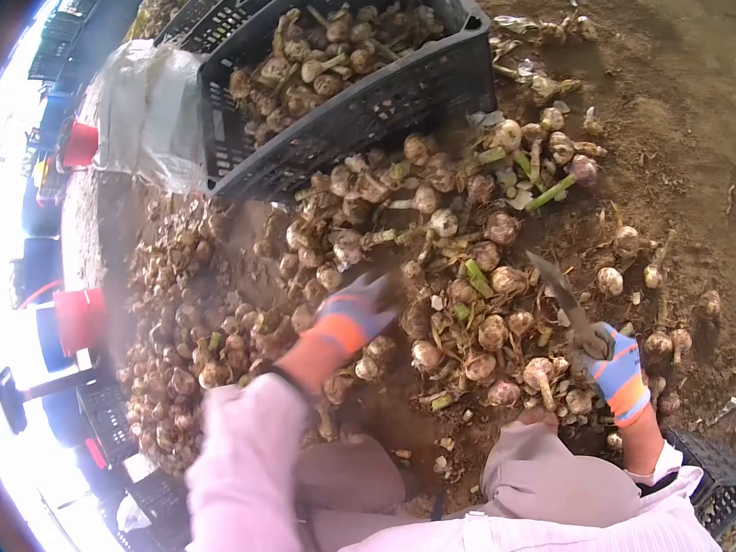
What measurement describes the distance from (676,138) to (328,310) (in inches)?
27.84

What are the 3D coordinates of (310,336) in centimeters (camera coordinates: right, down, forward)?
(-7.1, 7.4, 36.1)

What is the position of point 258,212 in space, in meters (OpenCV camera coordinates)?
(-0.251, -0.140, 0.641)

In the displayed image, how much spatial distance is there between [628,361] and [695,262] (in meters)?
0.362

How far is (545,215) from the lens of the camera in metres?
0.417

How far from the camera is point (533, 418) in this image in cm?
41.7

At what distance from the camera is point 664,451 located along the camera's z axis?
0.170 m

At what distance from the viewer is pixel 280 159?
15.68 inches

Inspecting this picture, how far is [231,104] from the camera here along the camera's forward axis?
1.520ft

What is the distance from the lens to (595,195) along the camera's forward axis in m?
0.381

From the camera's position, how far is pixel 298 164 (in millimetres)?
445

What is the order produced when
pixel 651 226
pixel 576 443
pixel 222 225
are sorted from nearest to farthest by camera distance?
pixel 651 226
pixel 576 443
pixel 222 225

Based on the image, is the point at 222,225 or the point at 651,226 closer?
the point at 651,226

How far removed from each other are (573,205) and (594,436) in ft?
1.439

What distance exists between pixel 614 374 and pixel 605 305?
20.6 cm

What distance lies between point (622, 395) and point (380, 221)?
45.4 cm

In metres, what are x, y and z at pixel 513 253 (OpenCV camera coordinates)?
(0.234, -0.036, 0.448)

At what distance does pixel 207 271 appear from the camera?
0.740m

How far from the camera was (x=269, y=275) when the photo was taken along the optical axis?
641 mm

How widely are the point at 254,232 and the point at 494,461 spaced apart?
68.4 centimetres

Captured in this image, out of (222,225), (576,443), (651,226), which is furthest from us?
(222,225)

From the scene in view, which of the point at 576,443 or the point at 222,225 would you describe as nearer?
the point at 576,443
